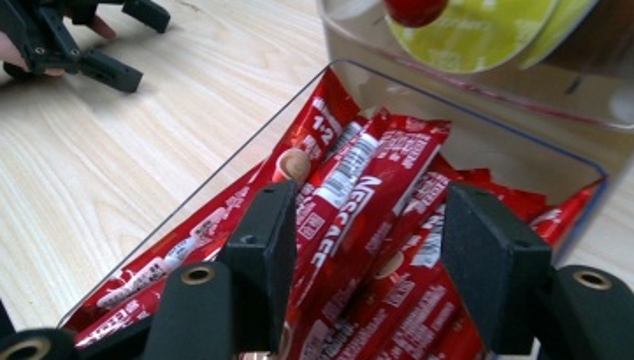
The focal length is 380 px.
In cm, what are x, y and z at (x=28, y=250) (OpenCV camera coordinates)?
(-17.9, 4.4, 24.2)

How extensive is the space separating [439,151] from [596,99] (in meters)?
0.072

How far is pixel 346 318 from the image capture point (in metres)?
0.124

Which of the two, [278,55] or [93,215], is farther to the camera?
[278,55]

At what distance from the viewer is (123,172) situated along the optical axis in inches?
10.69

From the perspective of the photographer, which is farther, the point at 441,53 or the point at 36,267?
the point at 36,267

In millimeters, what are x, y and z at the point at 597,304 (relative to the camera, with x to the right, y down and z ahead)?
(44, 19, 57)

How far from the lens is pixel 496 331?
0.071 metres

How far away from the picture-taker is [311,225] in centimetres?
14.5

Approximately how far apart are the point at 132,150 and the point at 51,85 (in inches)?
5.85

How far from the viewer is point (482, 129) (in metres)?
0.142

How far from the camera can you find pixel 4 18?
0.290 m

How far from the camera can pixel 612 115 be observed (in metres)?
0.101

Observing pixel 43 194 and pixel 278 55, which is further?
pixel 278 55

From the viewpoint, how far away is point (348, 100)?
0.183 metres

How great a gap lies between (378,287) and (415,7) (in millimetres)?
86

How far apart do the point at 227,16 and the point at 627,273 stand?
388 mm

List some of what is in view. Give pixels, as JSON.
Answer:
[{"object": "clear drawer tray", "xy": [524, 150]}]
